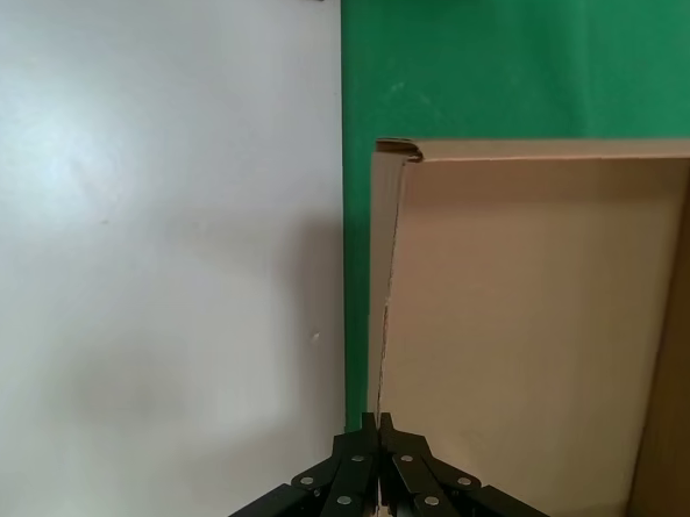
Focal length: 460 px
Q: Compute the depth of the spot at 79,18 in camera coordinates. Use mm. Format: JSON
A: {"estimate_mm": 234}
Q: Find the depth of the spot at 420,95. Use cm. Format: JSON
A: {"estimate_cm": 33.4}
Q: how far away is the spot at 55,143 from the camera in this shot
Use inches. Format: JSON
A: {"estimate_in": 9.0}
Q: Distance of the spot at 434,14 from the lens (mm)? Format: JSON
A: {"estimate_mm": 343}
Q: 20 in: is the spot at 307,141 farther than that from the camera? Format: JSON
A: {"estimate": false}
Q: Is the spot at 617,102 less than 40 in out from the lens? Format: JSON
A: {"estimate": true}
